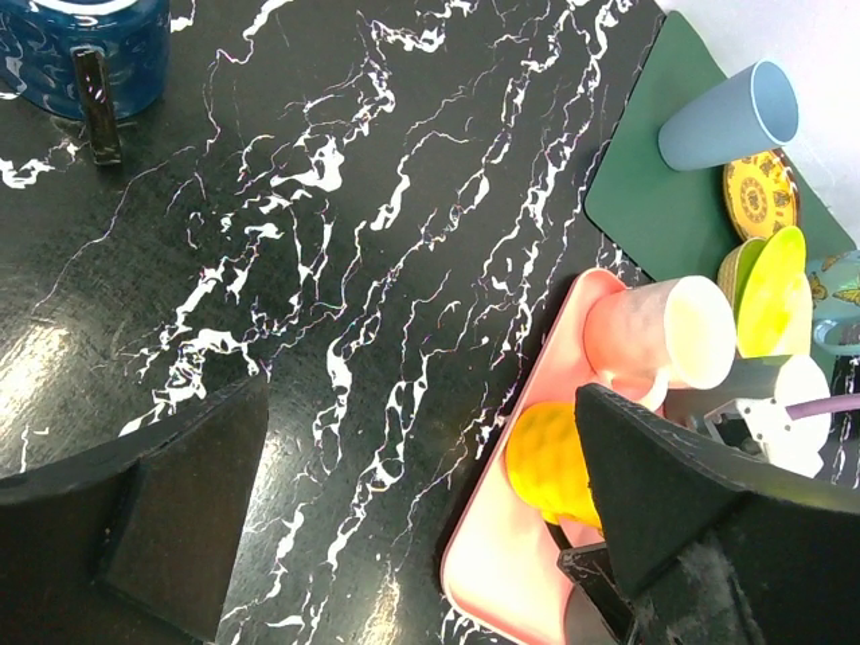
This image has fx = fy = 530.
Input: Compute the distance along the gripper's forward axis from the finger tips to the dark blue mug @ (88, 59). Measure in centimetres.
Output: 16.1 centimetres in the pointing direction.
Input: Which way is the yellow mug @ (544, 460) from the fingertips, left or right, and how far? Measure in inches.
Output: Maybe 3.1 inches right.
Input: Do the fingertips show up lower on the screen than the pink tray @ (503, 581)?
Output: No.
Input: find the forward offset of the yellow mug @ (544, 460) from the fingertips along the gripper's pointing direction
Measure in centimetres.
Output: Approximately 8.3 centimetres.
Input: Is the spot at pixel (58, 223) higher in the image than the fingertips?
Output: Yes.
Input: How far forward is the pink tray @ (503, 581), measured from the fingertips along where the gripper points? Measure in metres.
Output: About 0.029 metres along the axis.
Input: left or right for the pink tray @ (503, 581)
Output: I'd say right.
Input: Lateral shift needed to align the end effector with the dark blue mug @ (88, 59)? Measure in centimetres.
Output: Maybe 15.5 centimetres left.
